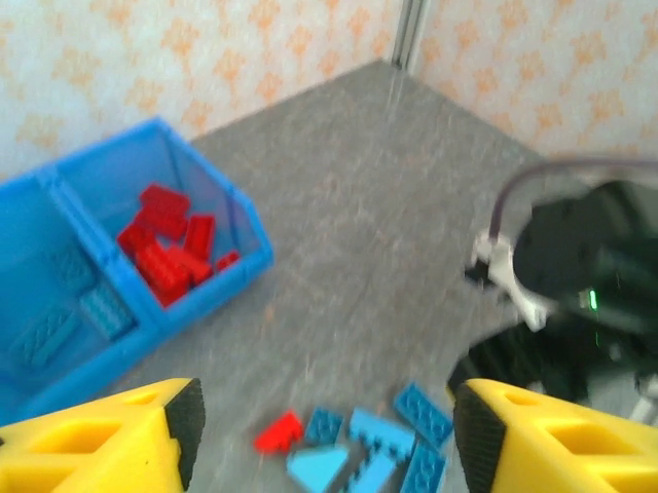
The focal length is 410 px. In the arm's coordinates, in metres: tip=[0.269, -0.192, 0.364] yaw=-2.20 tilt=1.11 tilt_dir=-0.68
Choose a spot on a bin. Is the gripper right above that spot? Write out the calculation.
Bin: at (185, 313)
Spot straight below the gripper: below the image
Gap right in the image ≈ -0.127 m
Gap up in the image ≈ 0.177 m
Image right, in the arm's axes = (cos(yaw), sin(yaw)) = (cos(-2.20), sin(-2.20)) = (-0.589, -0.808)
Image up, in the arm's axes = (-sin(yaw), cos(yaw)) = (0.808, -0.589)
Move = gap right × image right + gap up × image up = -0.127 × (-0.589, -0.808) + 0.177 × (0.808, -0.589) = (0.218, -0.002) m
Goal = tip + move = (0.269, -0.192) + (0.218, -0.002) = (0.487, -0.194) m
Length of the move = √(0.218² + (-0.002)²) = 0.218 m
Lined up (within 0.02 m)? 0.218 ≥ 0.02, so no
